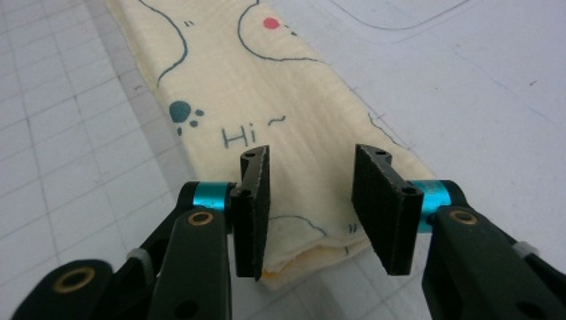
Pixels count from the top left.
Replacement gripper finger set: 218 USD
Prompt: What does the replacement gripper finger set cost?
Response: The replacement gripper finger set costs 218 USD.

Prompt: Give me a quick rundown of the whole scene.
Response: A black two-finger gripper with shiny blue bands is open over a folded cream fabric with line drawings, a paw print and the word "Hi" on it. The fabric lies on a pale surface marked with grid lines on the left.

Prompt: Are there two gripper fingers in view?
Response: Yes, two gripper fingers are in view.

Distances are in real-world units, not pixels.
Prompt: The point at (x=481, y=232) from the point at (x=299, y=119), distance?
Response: ~2.5 in.

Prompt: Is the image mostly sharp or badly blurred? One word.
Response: Sharp

